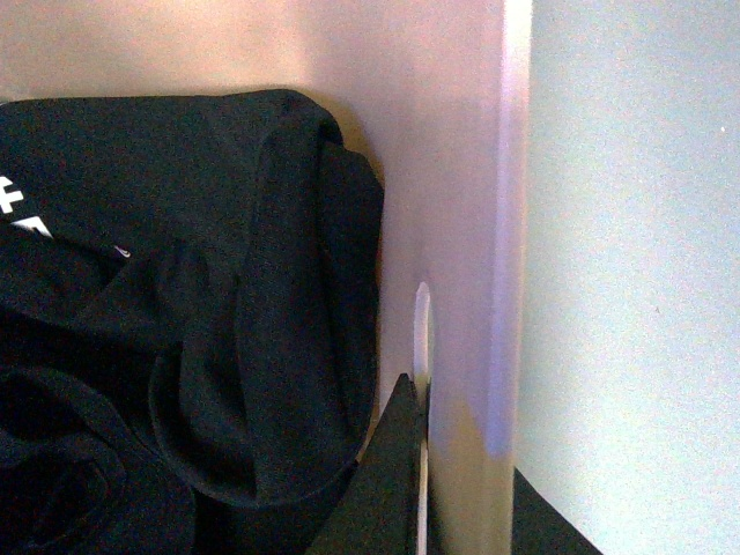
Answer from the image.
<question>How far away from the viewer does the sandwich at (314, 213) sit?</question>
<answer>The camera can't see the sandwich from here.</answer>
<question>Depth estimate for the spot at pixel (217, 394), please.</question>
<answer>about 16 cm</answer>
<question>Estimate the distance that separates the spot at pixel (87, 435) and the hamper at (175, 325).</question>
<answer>about 6 cm</answer>
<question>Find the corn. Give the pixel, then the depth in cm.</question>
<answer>I don't see the corn anywhere in the frame.</answer>
